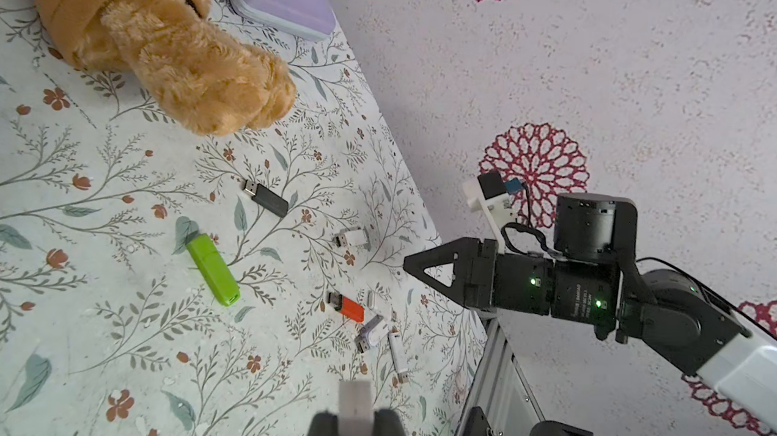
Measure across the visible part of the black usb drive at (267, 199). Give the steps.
Real size ≈ 5.2 cm
Opposite edges: (244, 184), (287, 212)
Size in pixels = √((287 − 244)² + (212 − 184)²) = 51 px
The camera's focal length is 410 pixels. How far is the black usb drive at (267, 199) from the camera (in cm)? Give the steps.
Distance from the camera = focal length × real size ÷ size in pixels = 410 × 5.2 ÷ 51 = 41.8 cm
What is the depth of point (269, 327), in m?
0.374
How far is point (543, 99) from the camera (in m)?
0.674
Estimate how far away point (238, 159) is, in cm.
42.1
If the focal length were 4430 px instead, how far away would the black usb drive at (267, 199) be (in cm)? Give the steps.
Distance from the camera = focal length × real size ÷ size in pixels = 4430 × 5.2 ÷ 51 = 451.7 cm
